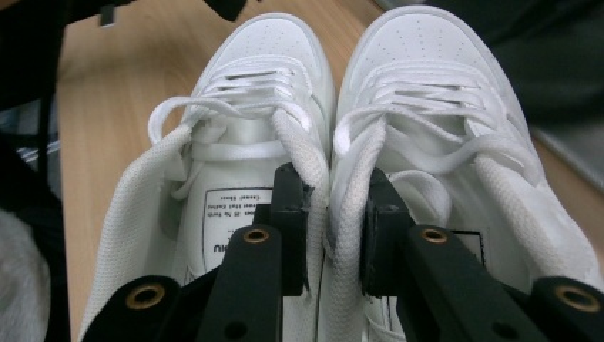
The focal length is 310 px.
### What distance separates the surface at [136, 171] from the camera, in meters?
0.091

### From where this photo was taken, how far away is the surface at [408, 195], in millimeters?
130

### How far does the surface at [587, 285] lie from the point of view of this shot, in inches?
2.4

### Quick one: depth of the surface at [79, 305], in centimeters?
22.9

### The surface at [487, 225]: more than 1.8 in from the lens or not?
Yes

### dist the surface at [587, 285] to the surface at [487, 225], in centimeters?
4.3

